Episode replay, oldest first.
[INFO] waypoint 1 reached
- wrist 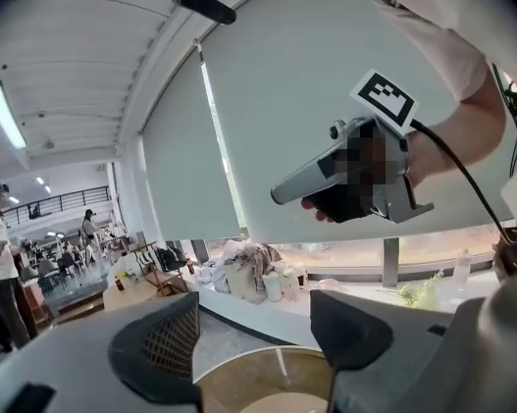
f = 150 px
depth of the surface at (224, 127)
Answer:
around 97.3 cm
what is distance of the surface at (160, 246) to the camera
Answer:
around 194.0 cm
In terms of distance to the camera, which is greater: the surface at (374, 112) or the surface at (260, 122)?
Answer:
the surface at (260, 122)
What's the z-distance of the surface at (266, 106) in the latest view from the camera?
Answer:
around 77.6 cm
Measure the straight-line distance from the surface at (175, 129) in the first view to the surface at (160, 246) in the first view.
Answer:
around 165.1 cm
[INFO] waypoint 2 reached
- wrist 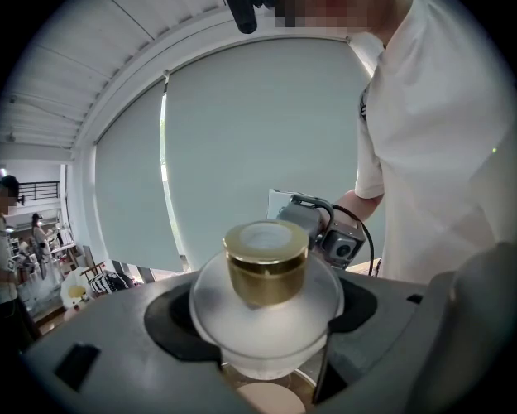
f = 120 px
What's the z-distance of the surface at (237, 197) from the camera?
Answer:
around 76.6 cm
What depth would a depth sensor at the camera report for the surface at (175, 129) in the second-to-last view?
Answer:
around 131.2 cm
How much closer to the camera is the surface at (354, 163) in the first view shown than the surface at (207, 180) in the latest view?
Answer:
66.3 cm
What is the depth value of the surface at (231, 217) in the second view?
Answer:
around 78.4 cm
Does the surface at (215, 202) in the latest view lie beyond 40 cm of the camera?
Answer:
yes
